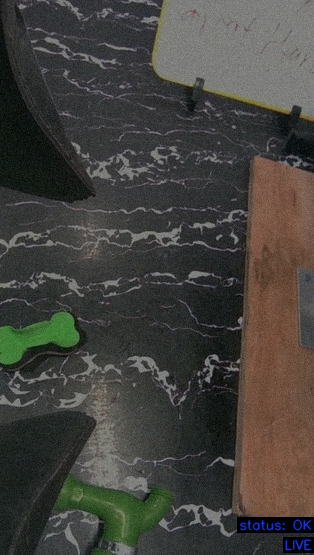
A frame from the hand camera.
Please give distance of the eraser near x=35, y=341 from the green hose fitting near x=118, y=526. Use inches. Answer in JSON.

{"answer_in": 6.3}

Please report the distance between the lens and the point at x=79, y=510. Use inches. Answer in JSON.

{"answer_in": 10.8}

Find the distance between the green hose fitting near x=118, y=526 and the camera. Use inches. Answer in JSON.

{"answer_in": 10.0}

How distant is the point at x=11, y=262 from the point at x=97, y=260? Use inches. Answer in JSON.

{"answer_in": 3.5}

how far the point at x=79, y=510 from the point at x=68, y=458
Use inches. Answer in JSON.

{"answer_in": 8.6}

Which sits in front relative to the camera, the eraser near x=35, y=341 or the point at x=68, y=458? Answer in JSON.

{"answer": "point at x=68, y=458"}

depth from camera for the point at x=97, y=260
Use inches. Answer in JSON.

{"answer_in": 15.6}

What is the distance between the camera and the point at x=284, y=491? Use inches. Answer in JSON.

{"answer_in": 12.3}

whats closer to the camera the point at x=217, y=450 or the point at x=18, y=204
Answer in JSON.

{"answer": "point at x=217, y=450"}

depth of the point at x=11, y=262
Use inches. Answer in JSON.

{"answer_in": 14.6}

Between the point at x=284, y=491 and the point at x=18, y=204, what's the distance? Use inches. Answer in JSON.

{"answer_in": 15.4}

